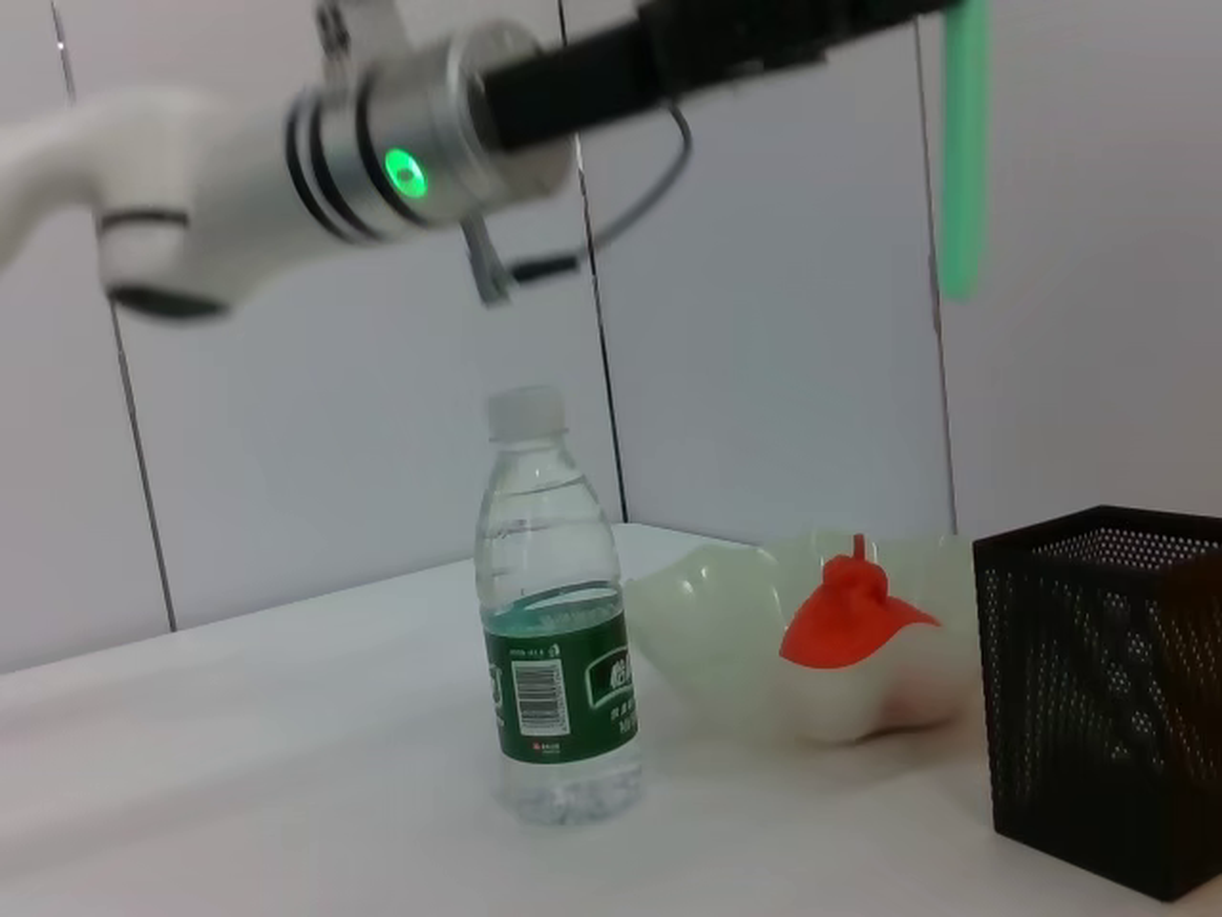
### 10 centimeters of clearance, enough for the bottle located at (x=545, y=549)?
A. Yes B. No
A

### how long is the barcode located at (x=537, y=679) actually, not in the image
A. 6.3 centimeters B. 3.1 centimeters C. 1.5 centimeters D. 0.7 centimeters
B

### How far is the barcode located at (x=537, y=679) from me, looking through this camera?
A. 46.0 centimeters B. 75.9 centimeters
A

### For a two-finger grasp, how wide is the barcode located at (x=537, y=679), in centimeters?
2.0 centimeters

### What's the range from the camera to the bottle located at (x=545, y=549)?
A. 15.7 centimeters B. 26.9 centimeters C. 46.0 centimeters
C

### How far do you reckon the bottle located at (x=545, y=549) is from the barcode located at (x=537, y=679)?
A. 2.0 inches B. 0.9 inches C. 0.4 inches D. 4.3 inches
A

